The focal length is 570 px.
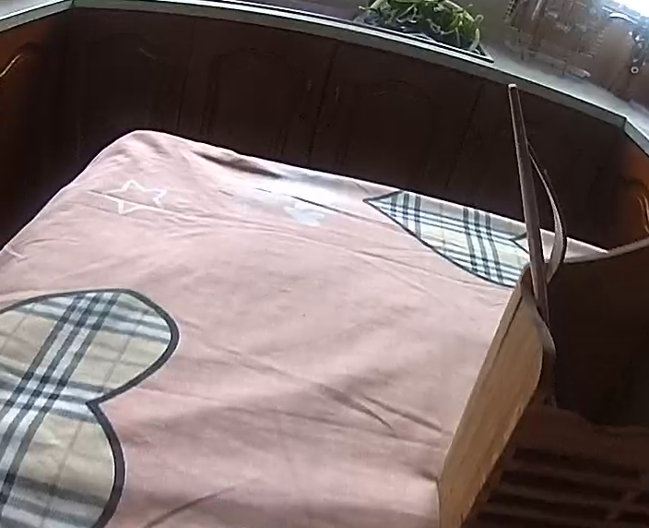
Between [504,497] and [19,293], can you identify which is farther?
[19,293]

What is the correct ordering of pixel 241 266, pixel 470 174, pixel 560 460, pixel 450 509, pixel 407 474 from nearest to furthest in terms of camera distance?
pixel 560 460 < pixel 450 509 < pixel 407 474 < pixel 241 266 < pixel 470 174

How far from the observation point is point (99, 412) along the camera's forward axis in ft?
0.983

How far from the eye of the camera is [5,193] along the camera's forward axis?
126.2 cm

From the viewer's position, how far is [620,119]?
123.9 cm

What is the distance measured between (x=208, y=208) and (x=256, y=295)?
138 millimetres

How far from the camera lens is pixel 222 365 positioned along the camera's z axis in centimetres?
35.0

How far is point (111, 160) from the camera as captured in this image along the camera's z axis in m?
0.565

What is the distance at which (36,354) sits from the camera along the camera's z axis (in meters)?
0.329

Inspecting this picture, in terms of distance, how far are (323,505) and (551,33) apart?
1631 mm

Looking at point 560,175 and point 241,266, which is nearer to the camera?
point 241,266

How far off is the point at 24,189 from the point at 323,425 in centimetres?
134.4

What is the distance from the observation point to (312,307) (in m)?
0.415

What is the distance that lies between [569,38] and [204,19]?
3.383 feet

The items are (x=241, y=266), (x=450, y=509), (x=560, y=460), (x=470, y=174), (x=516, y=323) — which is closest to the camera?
(x=560, y=460)

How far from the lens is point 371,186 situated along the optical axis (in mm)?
618

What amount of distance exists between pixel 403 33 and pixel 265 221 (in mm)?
1041

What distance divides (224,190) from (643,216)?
91.5cm

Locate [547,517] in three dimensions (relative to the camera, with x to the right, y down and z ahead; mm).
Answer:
(100, 115, 228)

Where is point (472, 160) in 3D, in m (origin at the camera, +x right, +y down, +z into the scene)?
(0.356, -0.266, 1.376)

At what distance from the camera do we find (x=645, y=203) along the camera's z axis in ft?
3.489

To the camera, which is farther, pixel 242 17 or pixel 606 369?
pixel 242 17

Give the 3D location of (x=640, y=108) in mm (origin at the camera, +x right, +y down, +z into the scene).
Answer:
(915, -517, 1502)
